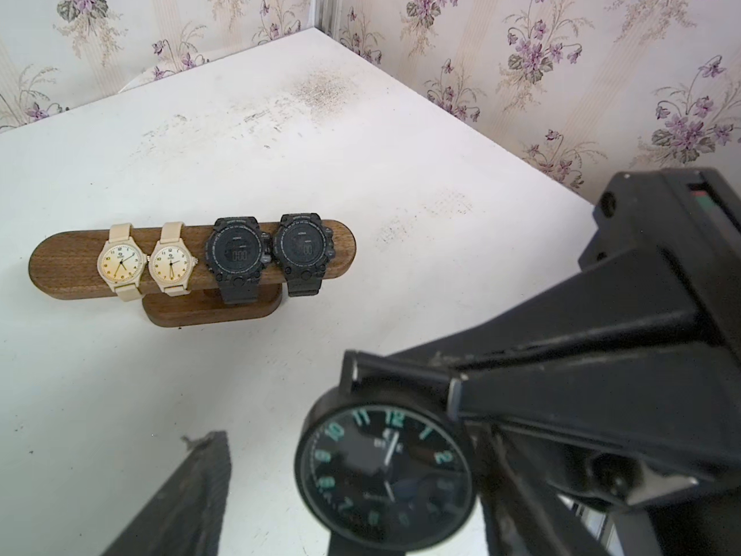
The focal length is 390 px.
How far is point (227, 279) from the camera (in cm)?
30.3
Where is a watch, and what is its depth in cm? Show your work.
Location: (387, 466)
Edges: (298, 487), (472, 476)
Size in pixels = √((472 - 298)² + (487 - 476)²) = 174 px
Real size ≈ 4.0 cm
Distance = focal length × real size / size in pixels = 390 × 4.0 / 174 = 9.0 cm
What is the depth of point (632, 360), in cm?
8.2
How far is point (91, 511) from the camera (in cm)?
27.6
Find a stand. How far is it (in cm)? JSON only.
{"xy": [62, 260], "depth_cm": 29.6}
